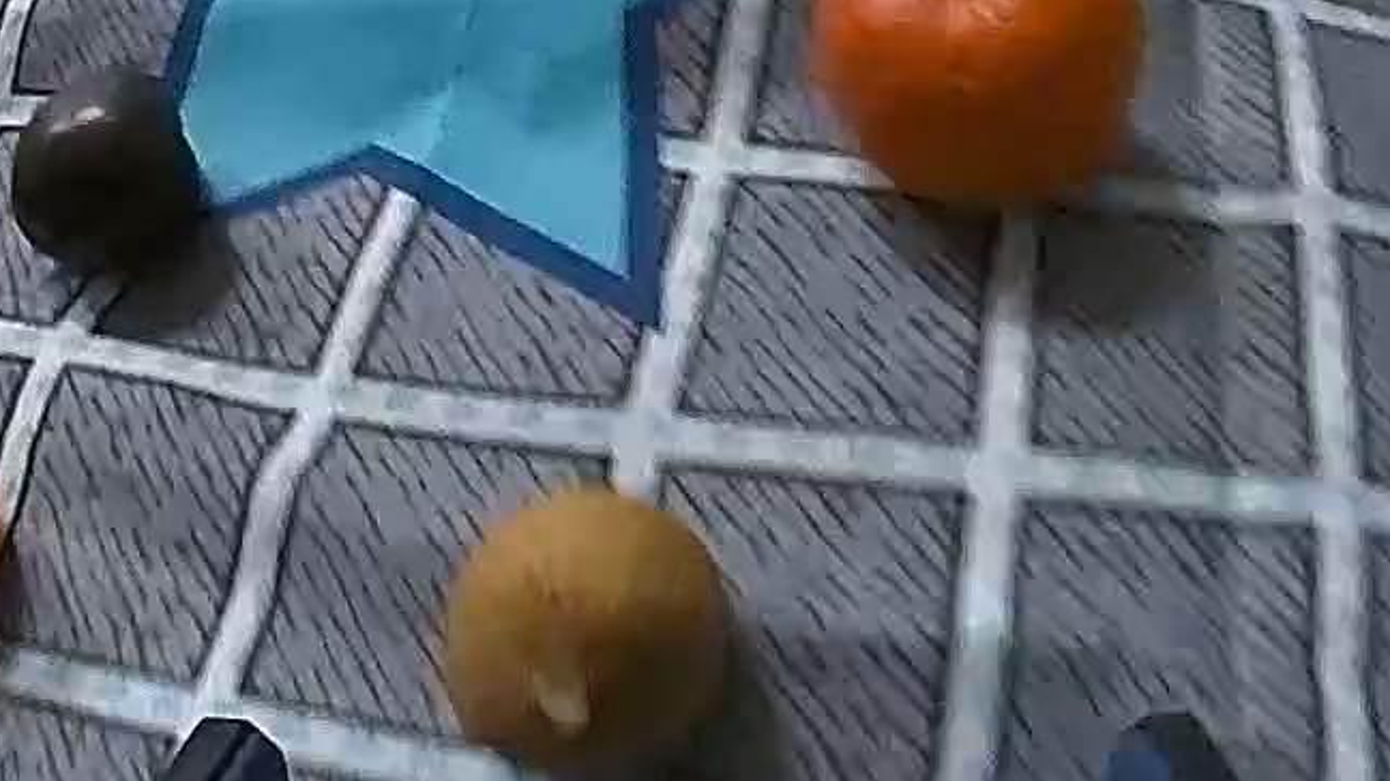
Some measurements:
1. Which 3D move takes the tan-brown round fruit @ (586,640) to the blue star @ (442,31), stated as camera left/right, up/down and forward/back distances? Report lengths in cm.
3cm to the left, 7cm up, 7cm forward
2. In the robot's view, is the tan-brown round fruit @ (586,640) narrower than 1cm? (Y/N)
N
